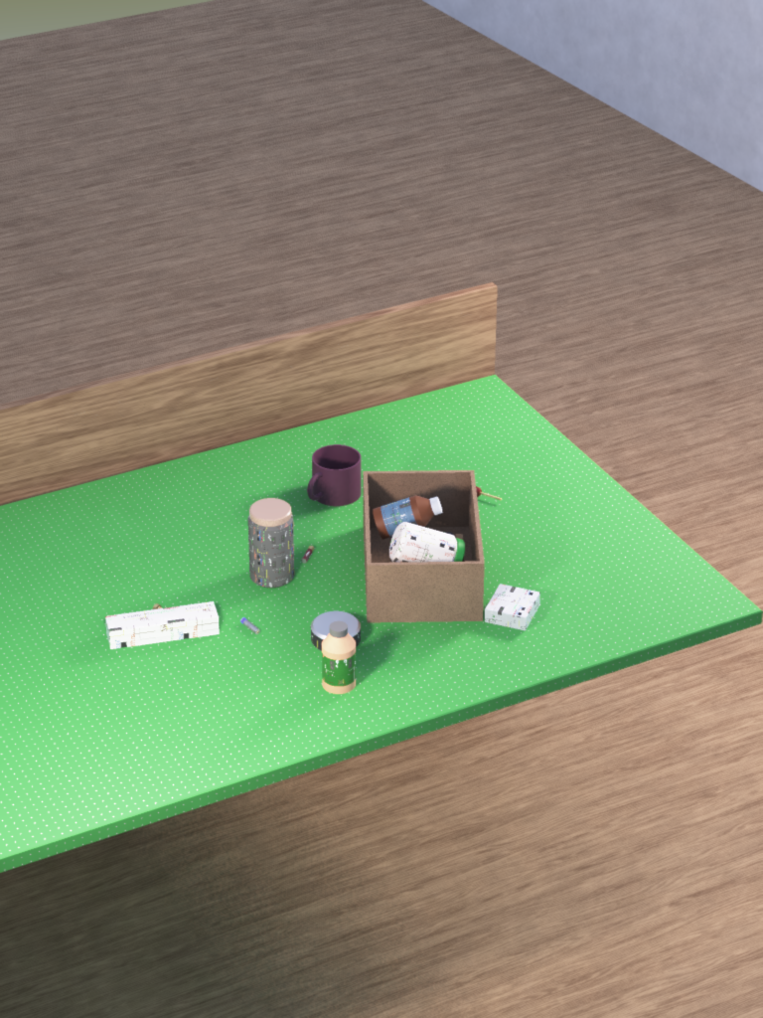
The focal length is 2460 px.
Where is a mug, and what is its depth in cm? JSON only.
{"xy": [336, 475], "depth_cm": 451.5}
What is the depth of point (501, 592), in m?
4.271
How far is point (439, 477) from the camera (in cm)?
443.1
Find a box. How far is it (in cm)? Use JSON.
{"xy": [512, 606], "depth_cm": 423.3}
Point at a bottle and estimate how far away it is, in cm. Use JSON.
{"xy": [406, 513], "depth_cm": 429.4}
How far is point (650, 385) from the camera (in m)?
6.531
